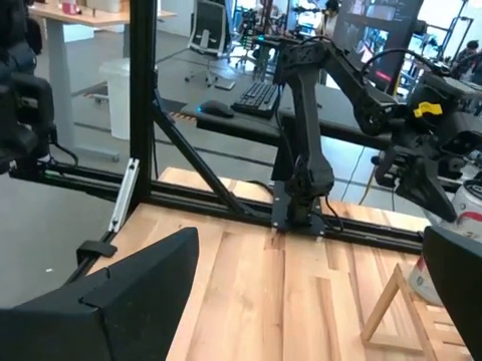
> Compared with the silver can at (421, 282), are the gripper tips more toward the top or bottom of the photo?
top
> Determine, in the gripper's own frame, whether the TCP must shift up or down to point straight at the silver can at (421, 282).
down
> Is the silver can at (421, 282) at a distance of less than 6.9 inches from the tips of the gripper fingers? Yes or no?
no
